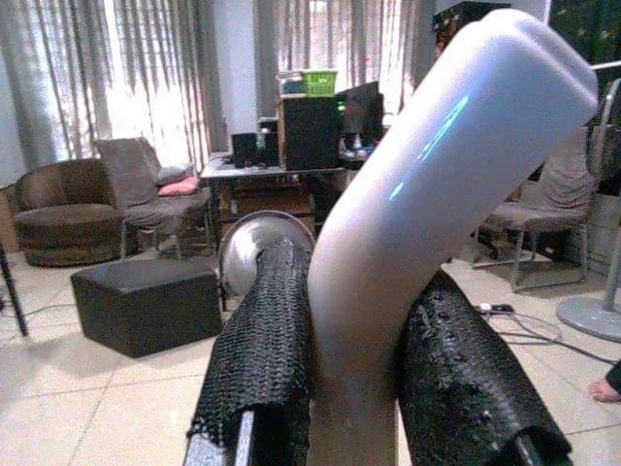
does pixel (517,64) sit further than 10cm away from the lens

no

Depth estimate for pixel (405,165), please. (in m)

0.065m

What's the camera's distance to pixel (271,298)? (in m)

0.070m

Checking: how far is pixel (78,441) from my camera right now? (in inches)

42.7in

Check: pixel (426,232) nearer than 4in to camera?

yes

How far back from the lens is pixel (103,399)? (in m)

1.235m

